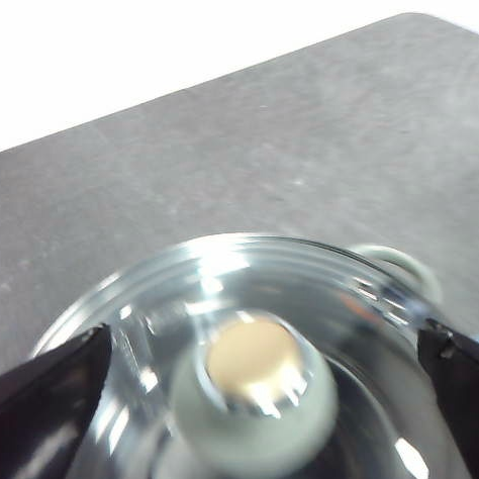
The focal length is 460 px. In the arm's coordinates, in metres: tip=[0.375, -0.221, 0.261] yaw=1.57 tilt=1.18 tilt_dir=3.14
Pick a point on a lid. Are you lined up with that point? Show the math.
Lid: pixel (265, 366)
Going straight down, the gripper lands at: (268, 450)
Offset right in the picture ≈ -0.001 m
Offset up in the picture ≈ 0.023 m
Picture right, in the arm's axes = (cos(yaw), sin(yaw)) = (cos(1.57), sin(1.57)) = (0.001, 1.000)
Picture up, in the arm's axes = (-sin(yaw), cos(yaw)) = (-1.000, 0.001)
Move = offset right × picture right + offset up × picture up = -0.001 × (0.001, 1.000) + 0.023 × (-1.000, 0.001) = (-0.023, -0.001) m
Target = tip + move = (0.375, -0.221) + (-0.023, -0.001) = (0.352, -0.222) m
Length of the move = √((-0.023)² + (-0.001)²) = 0.023 m
Lined up (within 0.02 m)? 0.023 ≥ 0.02, so no
